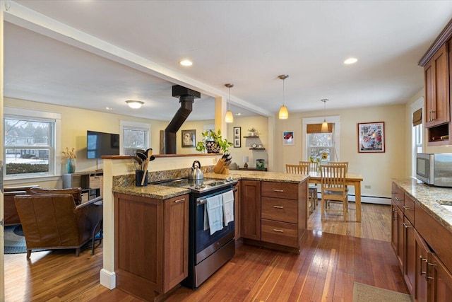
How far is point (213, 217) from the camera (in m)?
2.258
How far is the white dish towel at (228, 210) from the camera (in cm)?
247.7
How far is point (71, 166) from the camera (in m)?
5.102
